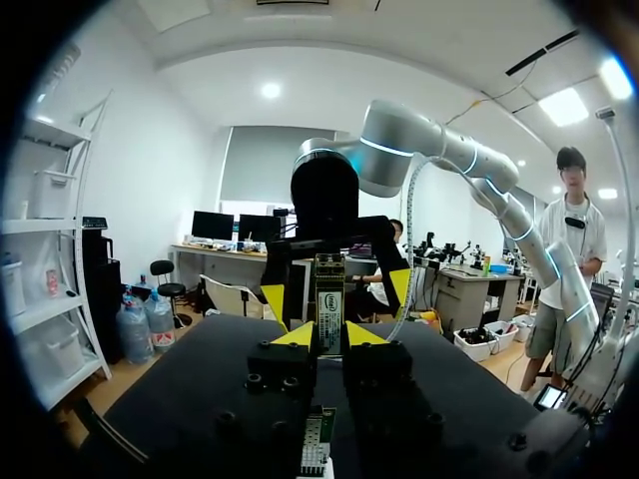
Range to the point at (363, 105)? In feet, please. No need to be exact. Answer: 7 feet
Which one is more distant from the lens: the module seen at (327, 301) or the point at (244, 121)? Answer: the point at (244, 121)
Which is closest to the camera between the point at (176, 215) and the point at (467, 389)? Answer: the point at (467, 389)
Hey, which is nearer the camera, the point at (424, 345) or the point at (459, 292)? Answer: the point at (424, 345)
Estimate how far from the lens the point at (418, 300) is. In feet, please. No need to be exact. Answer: 7 feet
